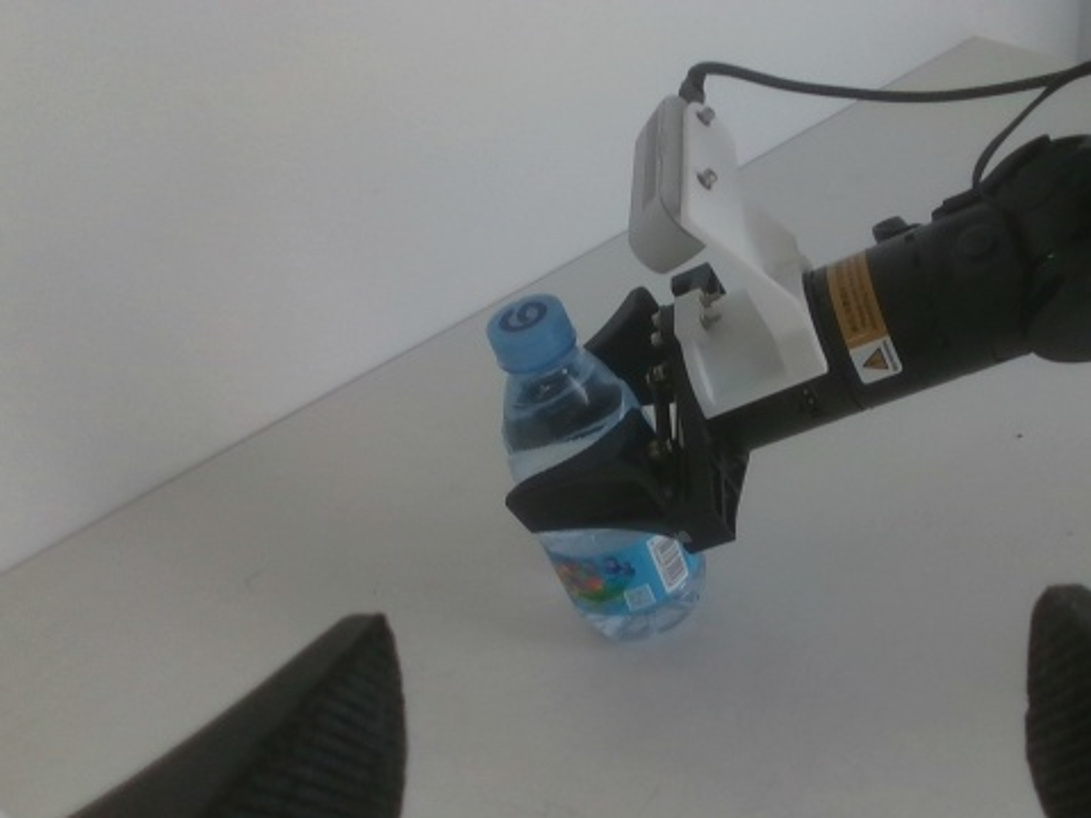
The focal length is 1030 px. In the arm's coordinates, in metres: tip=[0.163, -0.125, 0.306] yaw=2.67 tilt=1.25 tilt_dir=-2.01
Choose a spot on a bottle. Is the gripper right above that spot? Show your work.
Bottle: at (561, 411)
Spot straight below the gripper: below the image
Offset right in the image ≈ -0.073 m
Offset up in the image ≈ 0.235 m
Image right, in the arm's axes = (cos(yaw), sin(yaw)) = (cos(2.67), sin(2.67)) = (-0.891, 0.454)
Image up, in the arm's axes = (-sin(yaw), cos(yaw)) = (-0.454, -0.891)
Move = offset right · image right + offset up · image up = -0.073 · (-0.891, 0.454) + 0.235 · (-0.454, -0.891) = (-0.042, -0.243) m
New position = tip + move = (0.163, -0.125) + (-0.042, -0.243) = (0.121, -0.368) m
Length of the move = √((-0.042)² + (-0.243)²) = 0.247 m
Lined up (within 0.02 m)? 0.247 ≥ 0.02, so no
